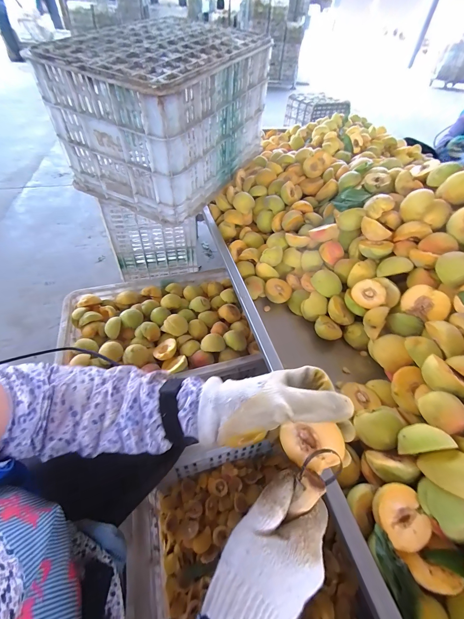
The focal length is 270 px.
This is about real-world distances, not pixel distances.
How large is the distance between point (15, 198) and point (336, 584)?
2.238 metres

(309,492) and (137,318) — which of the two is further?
(137,318)

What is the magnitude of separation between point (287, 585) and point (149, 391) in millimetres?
197

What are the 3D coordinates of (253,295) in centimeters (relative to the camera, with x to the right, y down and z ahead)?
(4.8, -3.0, 60.5)

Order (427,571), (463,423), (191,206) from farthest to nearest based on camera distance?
1. (191,206)
2. (463,423)
3. (427,571)

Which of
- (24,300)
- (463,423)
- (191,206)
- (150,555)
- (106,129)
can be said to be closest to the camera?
(463,423)

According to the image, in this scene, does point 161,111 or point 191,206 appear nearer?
point 161,111

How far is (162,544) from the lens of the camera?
528 mm

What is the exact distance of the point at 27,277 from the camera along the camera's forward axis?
127.9cm

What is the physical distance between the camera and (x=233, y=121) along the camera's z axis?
70.3cm

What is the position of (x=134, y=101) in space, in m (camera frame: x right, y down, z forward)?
(-0.179, -0.380, 0.496)

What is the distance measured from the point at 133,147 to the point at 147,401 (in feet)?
1.755

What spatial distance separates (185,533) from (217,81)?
91.7 centimetres

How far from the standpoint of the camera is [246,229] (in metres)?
0.724

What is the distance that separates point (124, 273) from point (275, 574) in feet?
2.941

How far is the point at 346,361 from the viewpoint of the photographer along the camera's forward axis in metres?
0.550

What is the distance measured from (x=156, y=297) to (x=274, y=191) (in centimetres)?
45.8

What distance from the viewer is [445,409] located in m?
0.336

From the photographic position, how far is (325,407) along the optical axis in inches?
9.82

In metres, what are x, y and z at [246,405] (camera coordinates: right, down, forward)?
(0.014, 0.089, 0.250)

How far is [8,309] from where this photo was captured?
124.8 centimetres

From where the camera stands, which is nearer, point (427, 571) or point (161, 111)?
point (427, 571)

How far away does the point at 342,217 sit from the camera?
1.922ft
